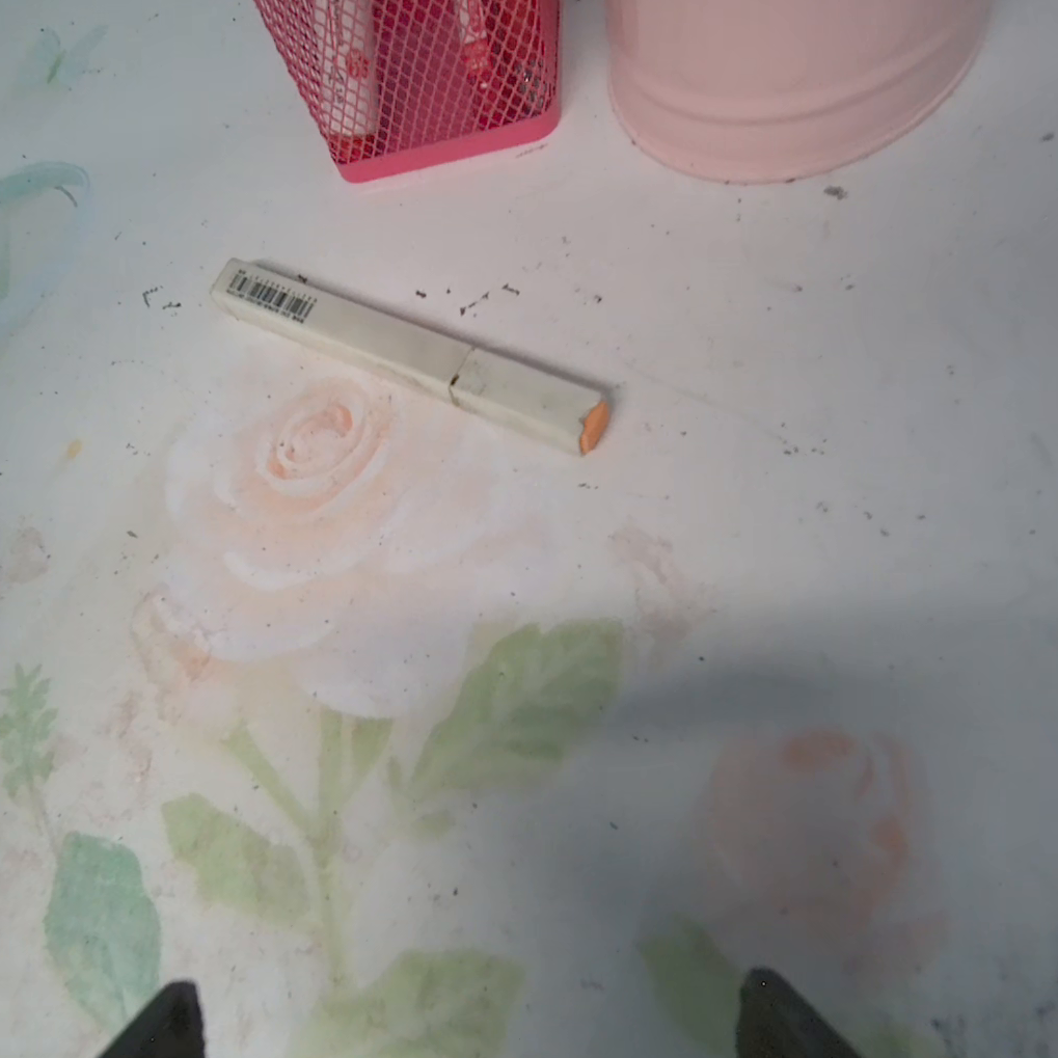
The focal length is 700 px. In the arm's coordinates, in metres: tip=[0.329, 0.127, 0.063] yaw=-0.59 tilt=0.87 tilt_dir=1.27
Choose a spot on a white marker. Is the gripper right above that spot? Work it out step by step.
White marker: pixel (535, 402)
Going straight down, the gripper lands at: (537, 964)
Error right in the image ≈ 0.007 m
Error up in the image ≈ 0.118 m
Image right, in the arm's axes = (cos(yaw), sin(yaw)) = (cos(-0.59), sin(-0.59)) = (0.831, -0.556)
Image up, in the arm's axes = (-sin(yaw), cos(yaw)) = (0.556, 0.831)
Move = error right × image right + error up × image up = 0.007 × (0.831, -0.556) + 0.118 × (0.556, 0.831) = (0.071, 0.094) m
Target = tip + move = (0.329, 0.127) + (0.071, 0.094) = (0.400, 0.221) m
Distance to move = √(0.071² + 0.094²) = 0.118 m
Lined up (within 0.02 m)? 0.118 ≥ 0.02, so no
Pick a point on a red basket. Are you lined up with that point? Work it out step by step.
Red basket: pixel (416, 47)
Going straight down, the gripper lands at: (537, 964)
Error right in the image ≈ -0.017 m
Error up in the image ≈ 0.211 m
Image right, in the arm's axes = (cos(yaw), sin(yaw)) = (cos(-0.59), sin(-0.59)) = (0.831, -0.556)
Image up, in the arm's axes = (-sin(yaw), cos(yaw)) = (0.556, 0.831)
Move = error right × image right + error up × image up = -0.017 × (0.831, -0.556) + 0.211 × (0.556, 0.831) = (0.103, 0.185) m
Target = tip + move = (0.329, 0.127) + (0.103, 0.185) = (0.432, 0.312) m
Distance to move = √(0.103² + 0.185²) = 0.212 m
Lined up (within 0.02 m)? 0.212 ≥ 0.02, so no
